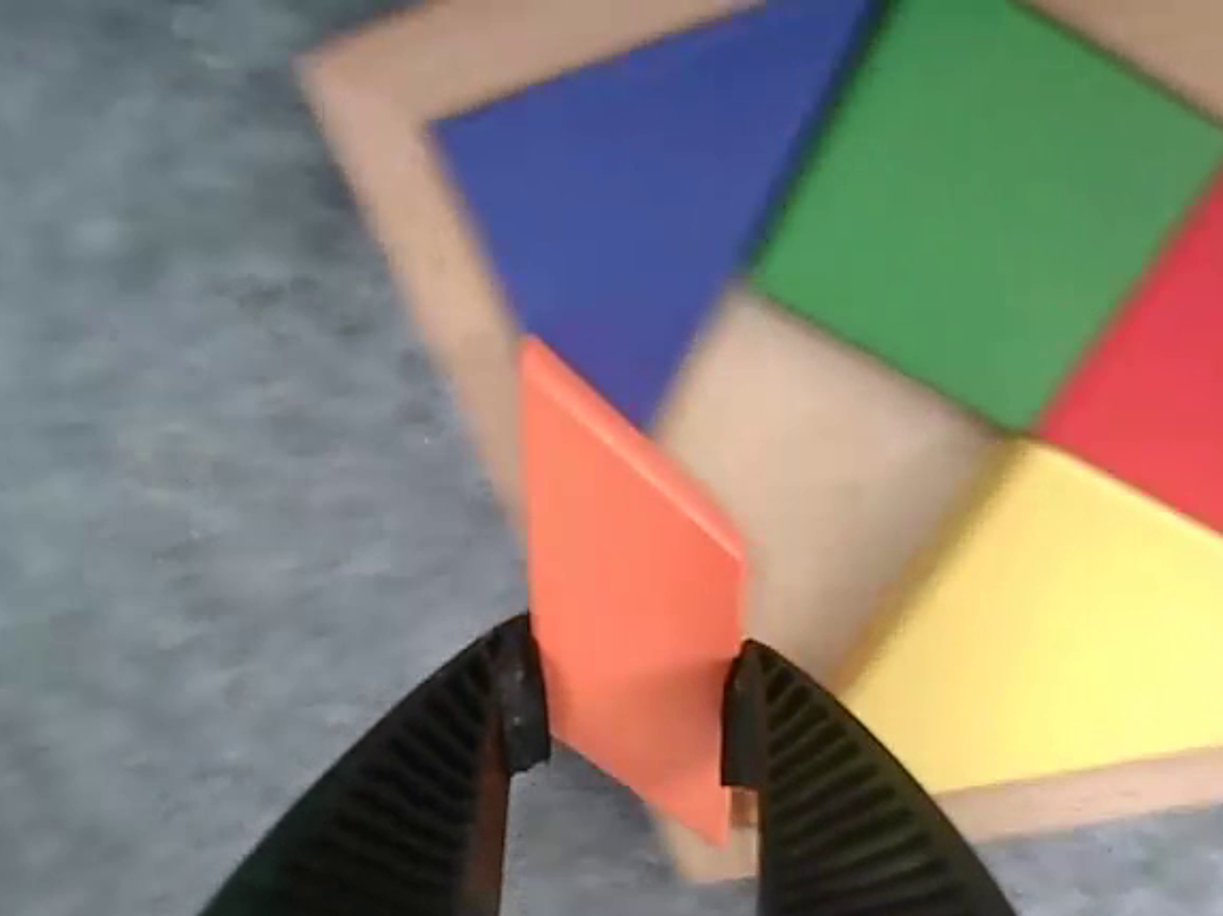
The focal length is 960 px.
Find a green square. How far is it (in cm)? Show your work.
Pixel: (985, 193)
Edges: (828, 111), (1130, 287)
Apparent span = √((1130 - 828)² + (287 - 111)²) = 350 px
True span ≈ 4.1 cm
Distance = focal length · true span / apparent span = 960 · 4.1 / 350 = 11.2 cm
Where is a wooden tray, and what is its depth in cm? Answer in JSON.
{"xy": [398, 193], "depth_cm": 11.1}
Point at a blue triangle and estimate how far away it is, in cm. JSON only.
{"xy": [624, 193], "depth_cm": 11.0}
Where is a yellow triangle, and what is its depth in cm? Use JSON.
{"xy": [1070, 620], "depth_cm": 13.2}
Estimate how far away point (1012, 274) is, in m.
0.111
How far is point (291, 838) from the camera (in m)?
0.090
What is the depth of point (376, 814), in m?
0.095
